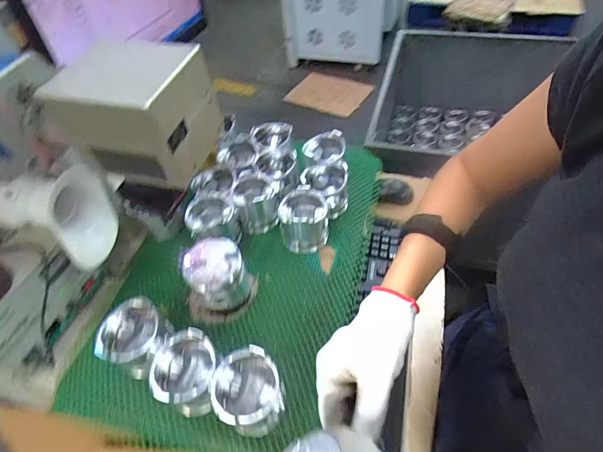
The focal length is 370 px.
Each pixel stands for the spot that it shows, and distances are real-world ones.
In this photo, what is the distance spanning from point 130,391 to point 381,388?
0.449m

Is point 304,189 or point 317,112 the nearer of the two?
point 304,189

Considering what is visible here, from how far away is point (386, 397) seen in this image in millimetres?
310

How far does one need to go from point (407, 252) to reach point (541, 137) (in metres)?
0.169

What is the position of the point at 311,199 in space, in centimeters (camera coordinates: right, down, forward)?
(2.0, -5.2, 71.6)

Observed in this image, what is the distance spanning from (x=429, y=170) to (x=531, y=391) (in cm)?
97.2

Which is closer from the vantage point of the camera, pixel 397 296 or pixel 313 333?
pixel 397 296

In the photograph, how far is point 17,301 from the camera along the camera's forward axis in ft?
1.929

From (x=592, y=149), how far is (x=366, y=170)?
625 millimetres

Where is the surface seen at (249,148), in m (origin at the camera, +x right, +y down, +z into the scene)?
(-0.120, -0.178, 0.843)

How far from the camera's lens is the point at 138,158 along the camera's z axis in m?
0.341

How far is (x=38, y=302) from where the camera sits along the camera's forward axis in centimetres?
60.6

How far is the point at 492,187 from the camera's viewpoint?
407 mm

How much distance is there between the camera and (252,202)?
0.696 m

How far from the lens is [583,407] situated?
8.66 inches

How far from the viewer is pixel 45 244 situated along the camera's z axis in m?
0.638

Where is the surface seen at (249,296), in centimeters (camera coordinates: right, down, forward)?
(-9.2, 12.4, 65.7)

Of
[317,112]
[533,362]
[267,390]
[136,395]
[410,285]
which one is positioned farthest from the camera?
[317,112]

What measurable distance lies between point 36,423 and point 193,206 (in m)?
0.976

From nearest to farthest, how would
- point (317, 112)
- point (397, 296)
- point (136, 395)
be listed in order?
point (397, 296)
point (136, 395)
point (317, 112)

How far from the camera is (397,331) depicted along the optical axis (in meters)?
0.333

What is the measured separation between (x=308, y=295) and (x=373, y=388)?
0.342m
